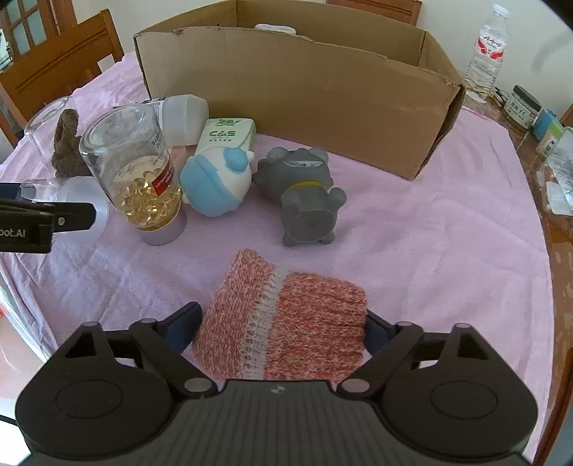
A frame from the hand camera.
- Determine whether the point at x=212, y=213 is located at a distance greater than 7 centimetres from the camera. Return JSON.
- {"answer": true}
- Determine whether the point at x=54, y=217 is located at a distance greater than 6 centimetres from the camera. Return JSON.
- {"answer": true}
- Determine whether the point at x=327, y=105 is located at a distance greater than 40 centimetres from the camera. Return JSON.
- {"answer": false}
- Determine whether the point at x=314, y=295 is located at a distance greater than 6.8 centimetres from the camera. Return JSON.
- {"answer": true}
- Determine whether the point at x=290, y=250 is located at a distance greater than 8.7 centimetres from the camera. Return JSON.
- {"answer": true}
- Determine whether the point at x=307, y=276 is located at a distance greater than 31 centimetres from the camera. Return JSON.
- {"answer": false}
